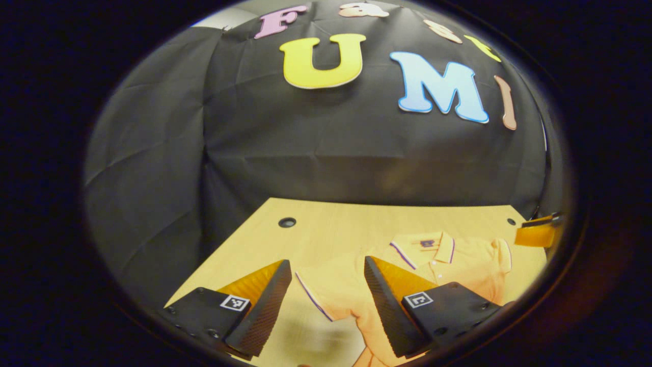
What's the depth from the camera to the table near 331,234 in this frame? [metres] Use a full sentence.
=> In this image, the depth of the table near 331,234 is roughly 0.407 m.
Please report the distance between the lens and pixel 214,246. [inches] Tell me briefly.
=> Looking through the camera, pixel 214,246 is about 29.9 in away.
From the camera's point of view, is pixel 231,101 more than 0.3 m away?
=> Yes.
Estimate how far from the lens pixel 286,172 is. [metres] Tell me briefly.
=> The distance between the lens and pixel 286,172 is 0.617 m.
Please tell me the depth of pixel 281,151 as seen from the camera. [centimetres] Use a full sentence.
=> The estimated depth of pixel 281,151 from the camera is 59.2 cm.
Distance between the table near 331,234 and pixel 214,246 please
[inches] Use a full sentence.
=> The 3D distance between the table near 331,234 and pixel 214,246 comes to 32.4 in.
